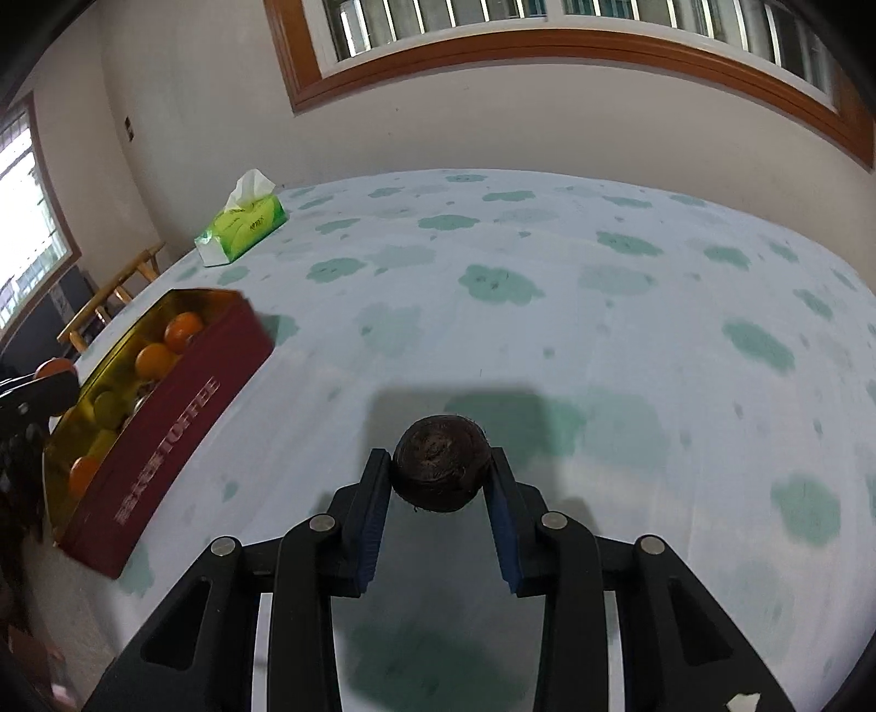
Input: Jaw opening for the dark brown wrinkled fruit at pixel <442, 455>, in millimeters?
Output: 32 millimeters
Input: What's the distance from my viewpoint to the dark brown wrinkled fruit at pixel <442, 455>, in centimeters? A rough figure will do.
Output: 11 centimeters
